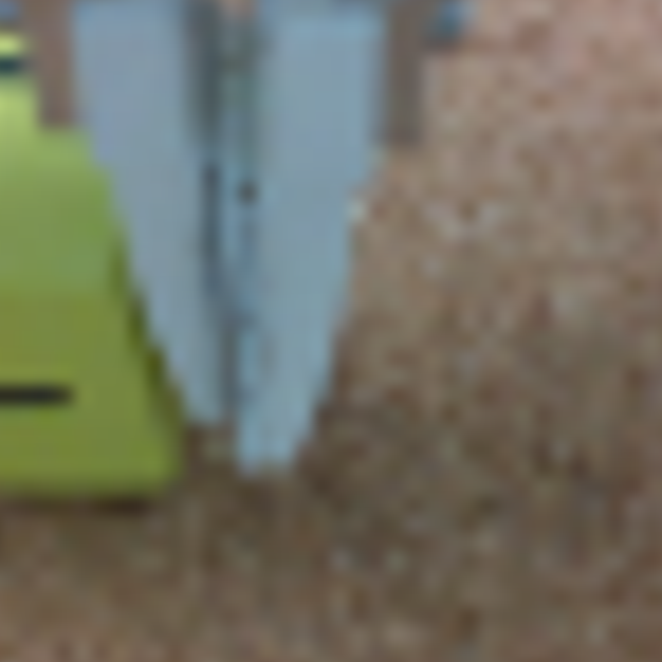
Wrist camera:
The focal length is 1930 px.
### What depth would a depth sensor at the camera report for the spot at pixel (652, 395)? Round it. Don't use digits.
Eight inches

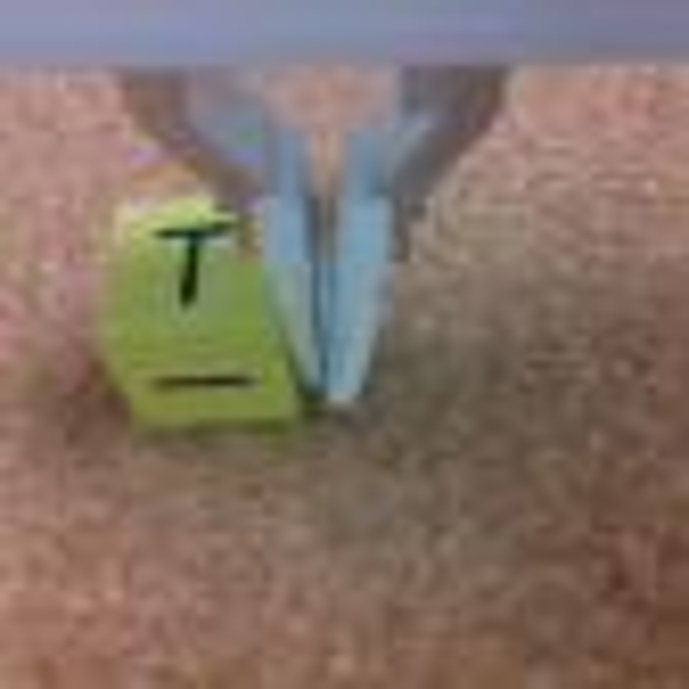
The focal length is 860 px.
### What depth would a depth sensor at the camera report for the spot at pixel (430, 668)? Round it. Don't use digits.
Six inches

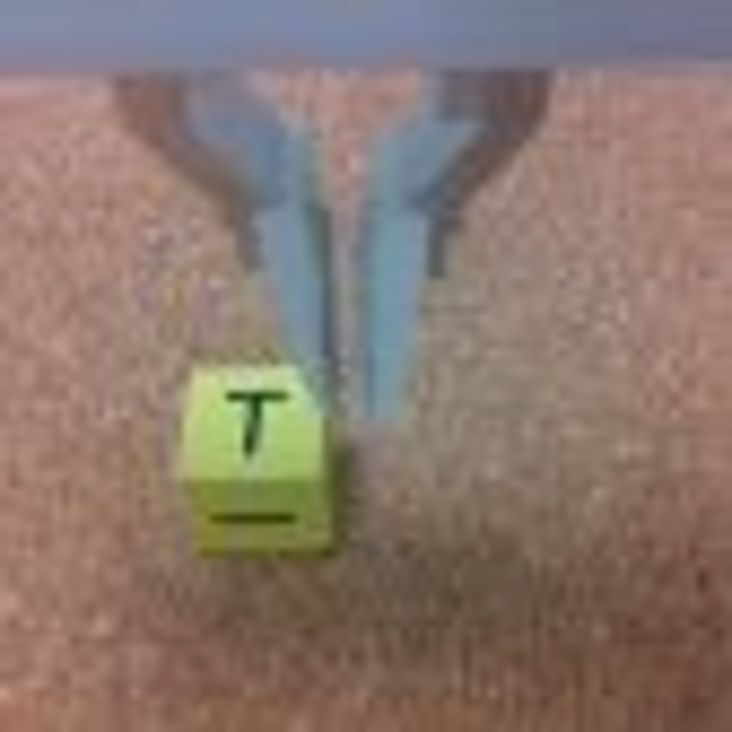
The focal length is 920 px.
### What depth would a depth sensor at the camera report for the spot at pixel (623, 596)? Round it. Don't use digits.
Nine inches

